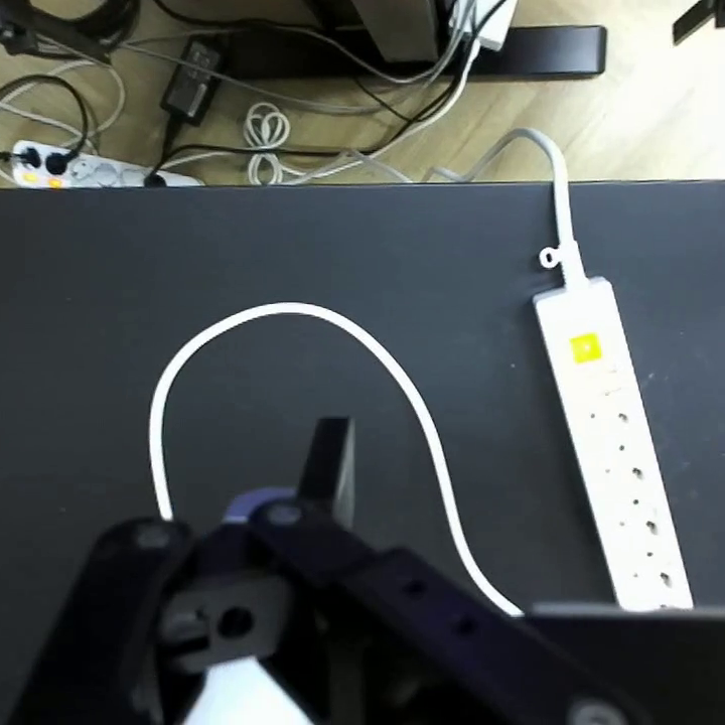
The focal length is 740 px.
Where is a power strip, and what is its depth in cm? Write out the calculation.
Position in the image: (579, 318)
Edge pixels: (578, 460), (651, 440)
Size in the image = sqrt((651 - 578)^2 + (460 - 440)^2) = 76 px
True size: about 5.2 cm
Distance from the camera = focal length * true size / size in the image = 740 * 5.2 / 76 = 50.6 cm
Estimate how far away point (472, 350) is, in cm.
53.7
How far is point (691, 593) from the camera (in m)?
0.564
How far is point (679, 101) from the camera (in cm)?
121.4
